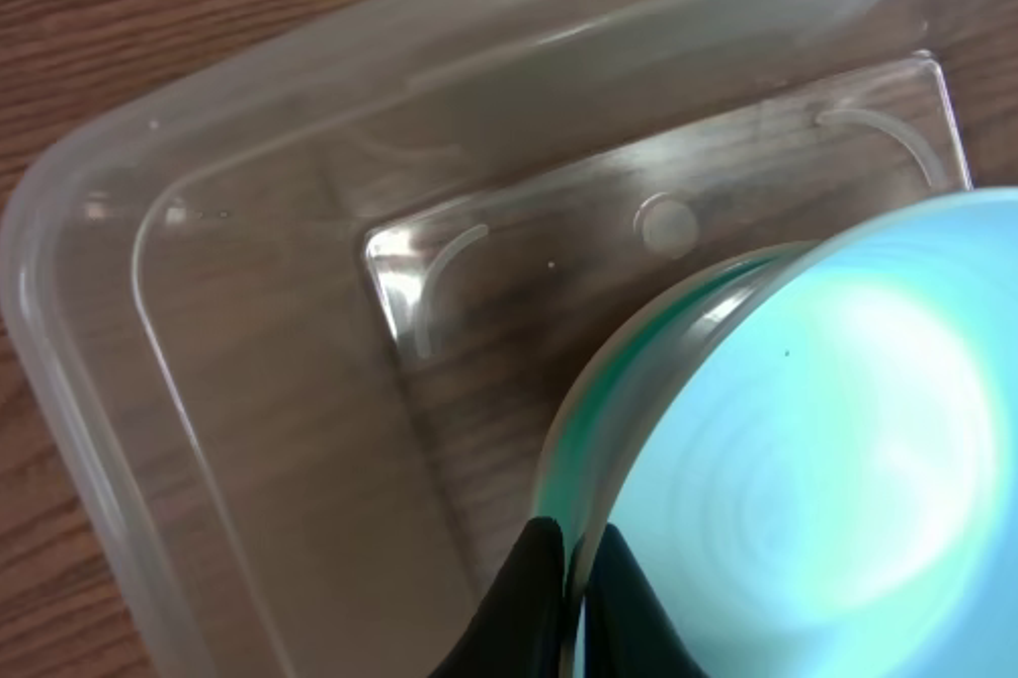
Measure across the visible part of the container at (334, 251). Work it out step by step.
Actual size ≈ 25.9 cm
Edge pixels: (73, 478), (946, 96)
Size in pixels = √((946 - 73)² + (478 - 96)²) = 953 px
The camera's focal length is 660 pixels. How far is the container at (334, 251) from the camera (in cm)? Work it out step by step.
Distance from the camera = focal length · actual size / size in pixels = 660 · 25.9 / 953 = 17.9 cm
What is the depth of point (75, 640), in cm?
18.5
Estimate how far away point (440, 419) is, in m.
0.18
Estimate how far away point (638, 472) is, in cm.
13.1
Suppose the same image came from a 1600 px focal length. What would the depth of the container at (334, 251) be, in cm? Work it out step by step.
Distance from the camera = focal length · actual size / size in pixels = 1600 · 25.9 / 953 = 43.5 cm
